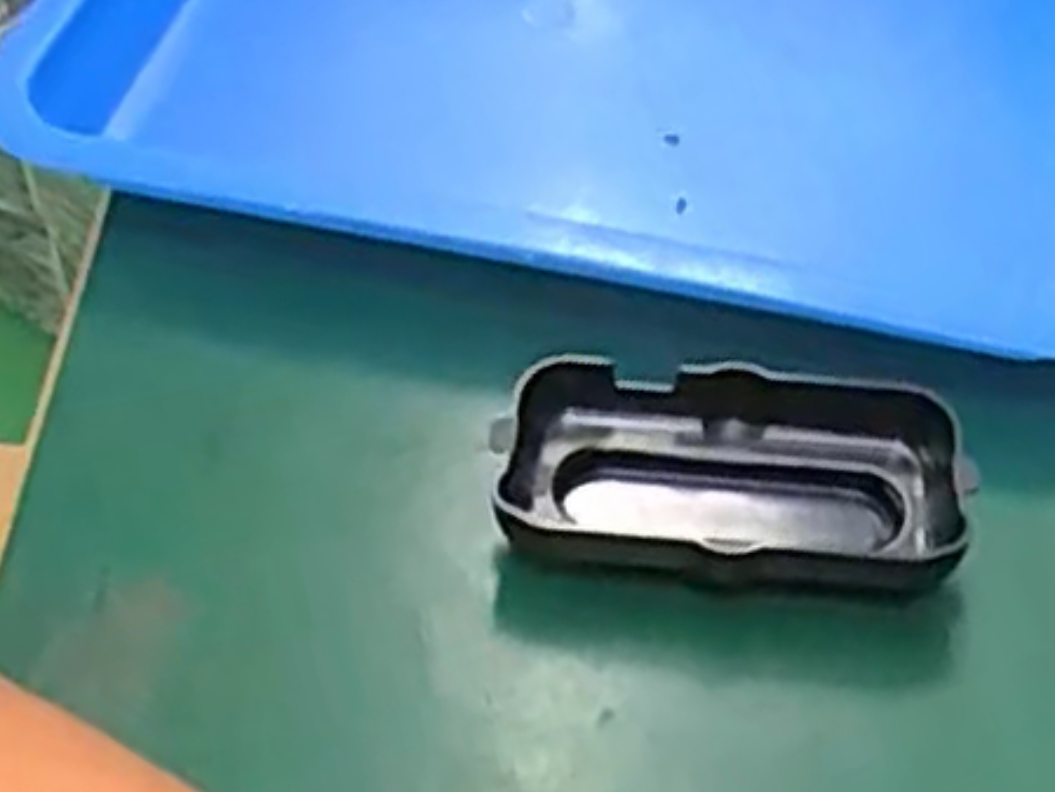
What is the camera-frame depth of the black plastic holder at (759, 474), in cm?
39.3
